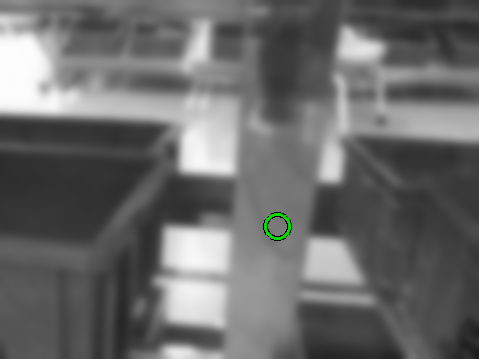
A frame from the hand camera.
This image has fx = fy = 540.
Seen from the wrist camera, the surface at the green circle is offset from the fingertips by 4 cm to the right.
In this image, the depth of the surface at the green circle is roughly 26 cm.
